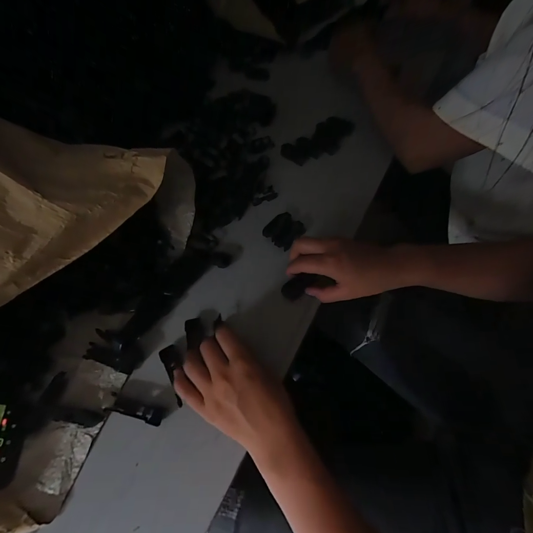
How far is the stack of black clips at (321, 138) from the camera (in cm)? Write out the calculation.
Endpoints: (286, 159), (351, 121)
Real size ~ 12.4 cm
Size in pixels = sqrt((351 - 286)**2 + (159 - 121)**2) = 75 px
Focal length ~ 300 px
Distance from the camera = focal length * real size / size in pixels = 300 * 12.4 / 75 = 49.6 cm
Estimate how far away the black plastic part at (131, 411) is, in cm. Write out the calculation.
Endpoints: (105, 407), (160, 424)
Real size ~ 6.3 cm
Size in pixels = sqrt((160 - 105)**2 + (424 - 407)**2) = 58 px
Distance from the camera = focal length * real size / size in pixels = 300 * 6.3 / 58 = 32.6 cm
